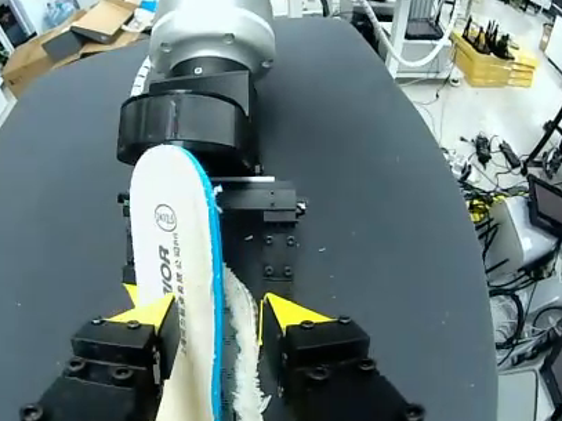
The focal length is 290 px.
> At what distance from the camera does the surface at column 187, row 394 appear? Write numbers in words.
Four inches.
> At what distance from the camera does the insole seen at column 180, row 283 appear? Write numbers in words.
Four inches.
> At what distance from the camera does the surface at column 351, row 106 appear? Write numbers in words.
Twelve inches.
